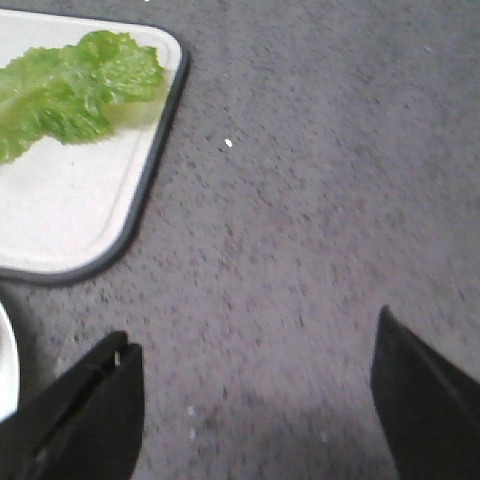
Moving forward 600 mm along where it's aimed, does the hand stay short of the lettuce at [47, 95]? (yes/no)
no
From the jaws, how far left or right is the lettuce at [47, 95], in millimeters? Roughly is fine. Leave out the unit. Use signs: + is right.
-143
